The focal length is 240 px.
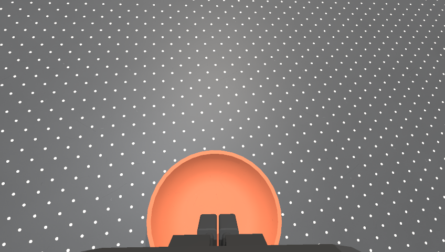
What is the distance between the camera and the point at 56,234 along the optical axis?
0.613 feet

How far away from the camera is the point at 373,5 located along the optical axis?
317 mm

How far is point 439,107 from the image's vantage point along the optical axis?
0.891ft

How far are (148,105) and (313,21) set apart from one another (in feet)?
0.719

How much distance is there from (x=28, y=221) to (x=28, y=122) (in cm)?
8.3

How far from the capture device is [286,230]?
207mm

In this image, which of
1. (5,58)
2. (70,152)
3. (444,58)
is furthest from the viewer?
(444,58)

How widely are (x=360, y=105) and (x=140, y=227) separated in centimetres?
24.6

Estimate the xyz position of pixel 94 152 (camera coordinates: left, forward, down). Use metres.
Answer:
(0.111, 0.212, 0.023)

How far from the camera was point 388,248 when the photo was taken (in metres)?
0.212

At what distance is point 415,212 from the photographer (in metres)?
0.226

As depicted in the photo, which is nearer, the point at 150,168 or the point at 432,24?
the point at 150,168

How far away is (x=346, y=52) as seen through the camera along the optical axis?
284 millimetres

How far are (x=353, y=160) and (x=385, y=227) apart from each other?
0.206ft

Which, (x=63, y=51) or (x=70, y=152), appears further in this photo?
(x=63, y=51)

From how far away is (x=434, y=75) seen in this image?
288 mm

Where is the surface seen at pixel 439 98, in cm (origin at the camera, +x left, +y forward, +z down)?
(-24.5, 27.6, -3.1)
